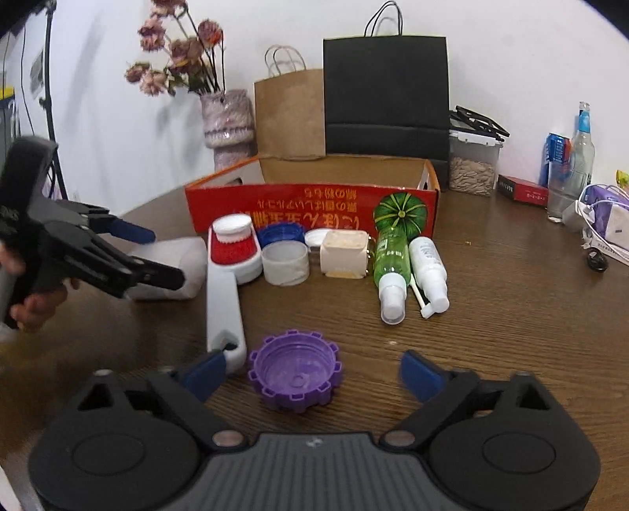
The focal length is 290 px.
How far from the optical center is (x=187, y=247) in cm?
26.1

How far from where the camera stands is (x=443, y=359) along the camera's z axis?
0.182 metres

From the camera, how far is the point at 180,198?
602 millimetres

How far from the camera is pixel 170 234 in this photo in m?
0.410

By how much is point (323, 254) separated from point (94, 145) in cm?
140.5

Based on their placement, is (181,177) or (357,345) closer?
(357,345)

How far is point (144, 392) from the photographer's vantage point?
0.241 ft

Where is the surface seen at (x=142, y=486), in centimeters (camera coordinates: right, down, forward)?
(-3.1, 3.6, 3.6)

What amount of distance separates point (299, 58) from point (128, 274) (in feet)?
2.221

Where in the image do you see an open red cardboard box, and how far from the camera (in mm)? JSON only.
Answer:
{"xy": [314, 204], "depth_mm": 320}

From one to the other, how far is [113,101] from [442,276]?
1.321m

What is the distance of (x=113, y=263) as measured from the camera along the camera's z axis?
157 millimetres

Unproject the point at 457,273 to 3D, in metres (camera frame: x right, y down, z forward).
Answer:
(0.141, -0.010, 0.269)

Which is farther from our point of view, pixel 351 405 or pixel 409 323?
pixel 409 323

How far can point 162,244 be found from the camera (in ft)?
0.888

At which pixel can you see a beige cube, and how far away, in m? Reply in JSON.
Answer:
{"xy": [344, 253], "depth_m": 0.259}

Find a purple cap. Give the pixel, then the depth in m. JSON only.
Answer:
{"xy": [294, 377], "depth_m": 0.167}

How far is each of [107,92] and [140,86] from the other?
1.999 ft

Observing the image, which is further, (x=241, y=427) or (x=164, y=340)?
(x=164, y=340)

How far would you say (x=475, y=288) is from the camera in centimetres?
24.6
